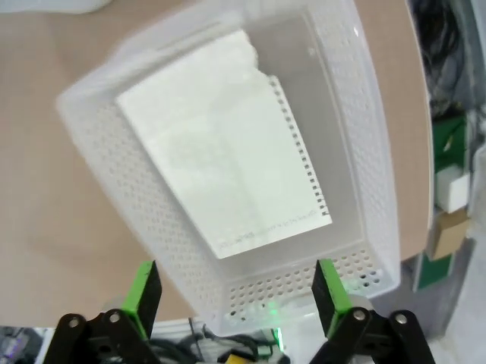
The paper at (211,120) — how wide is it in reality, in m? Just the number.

0.137

